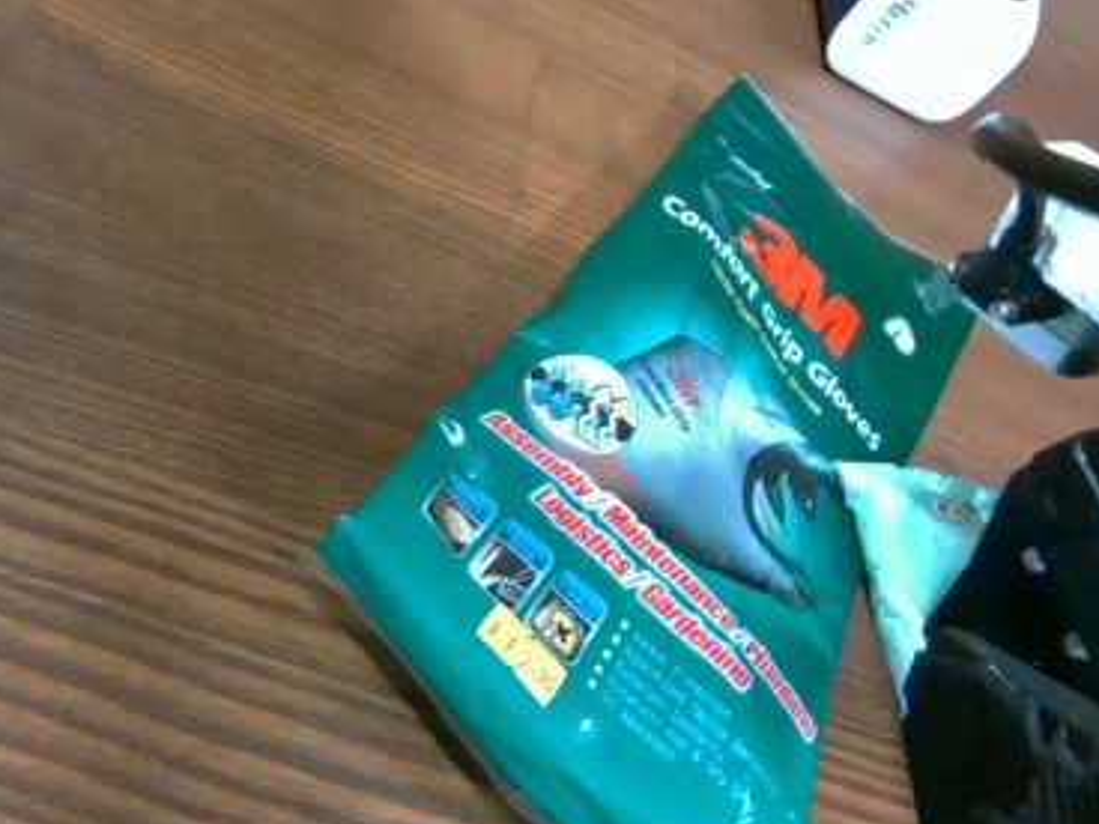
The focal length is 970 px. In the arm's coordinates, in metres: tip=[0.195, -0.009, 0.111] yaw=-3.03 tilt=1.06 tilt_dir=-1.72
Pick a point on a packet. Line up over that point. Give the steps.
Packet: at (595, 553)
Where the gripper would land: (141, 815)
Error right in the image ≈ 0.093 m
Error up in the image ≈ 0.060 m
Image right, in the arm's axes = (cos(yaw), sin(yaw)) = (cos(-3.03), sin(-3.03)) = (-0.994, -0.111)
Image up, in the arm's axes = (-sin(yaw), cos(yaw)) = (0.111, -0.994)
Move = error right × image right + error up × image up = 0.093 × (-0.994, -0.111) + 0.060 × (0.111, -0.994) = (-0.086, -0.070) m
New position = tip + move = (0.195, -0.009) + (-0.086, -0.070) = (0.109, -0.079) m
Distance to move = √((-0.086)² + (-0.070)²) = 0.111 m
Lined up already (within 0.02 m)? 0.111 ≥ 0.02, so no
